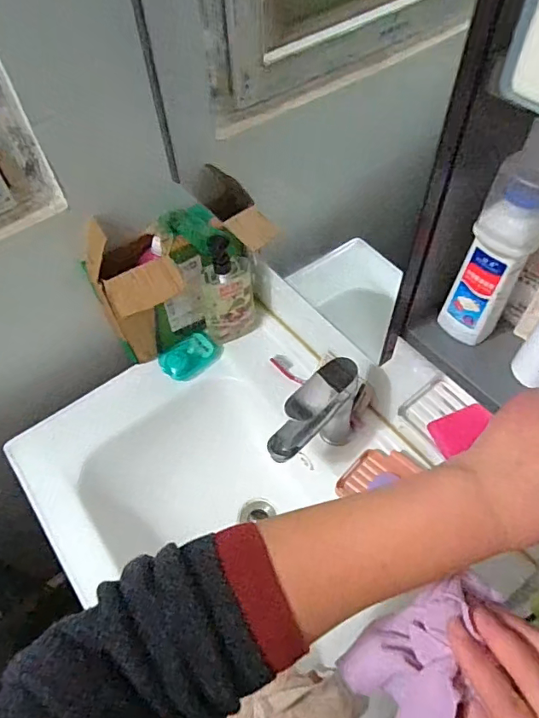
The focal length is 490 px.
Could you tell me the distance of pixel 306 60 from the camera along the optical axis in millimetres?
716

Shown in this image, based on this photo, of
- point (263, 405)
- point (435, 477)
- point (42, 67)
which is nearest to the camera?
point (435, 477)

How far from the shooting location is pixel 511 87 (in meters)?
0.215

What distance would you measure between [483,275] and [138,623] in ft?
1.012

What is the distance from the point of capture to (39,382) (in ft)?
2.703

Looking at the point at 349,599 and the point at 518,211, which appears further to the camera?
the point at 518,211

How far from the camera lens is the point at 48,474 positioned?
0.712m

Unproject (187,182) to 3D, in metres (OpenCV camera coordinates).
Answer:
(-0.117, -0.251, 0.700)

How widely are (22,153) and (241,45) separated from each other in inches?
12.47

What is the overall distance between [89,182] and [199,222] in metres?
0.150

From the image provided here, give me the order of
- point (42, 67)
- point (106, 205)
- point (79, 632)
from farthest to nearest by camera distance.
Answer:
1. point (106, 205)
2. point (42, 67)
3. point (79, 632)

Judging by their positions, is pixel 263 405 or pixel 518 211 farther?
pixel 263 405

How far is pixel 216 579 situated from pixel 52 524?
0.522m

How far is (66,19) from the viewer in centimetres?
52.9

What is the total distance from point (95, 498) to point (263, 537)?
0.520m

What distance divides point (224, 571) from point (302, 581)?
1.64 inches

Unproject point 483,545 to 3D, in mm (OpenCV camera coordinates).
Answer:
(117, 102, 268)

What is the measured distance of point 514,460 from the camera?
0.282 metres

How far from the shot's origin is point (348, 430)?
0.728 meters

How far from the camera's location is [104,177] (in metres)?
0.654

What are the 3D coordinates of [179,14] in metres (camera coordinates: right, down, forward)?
(-0.106, -0.407, 0.578)

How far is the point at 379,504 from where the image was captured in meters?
0.279
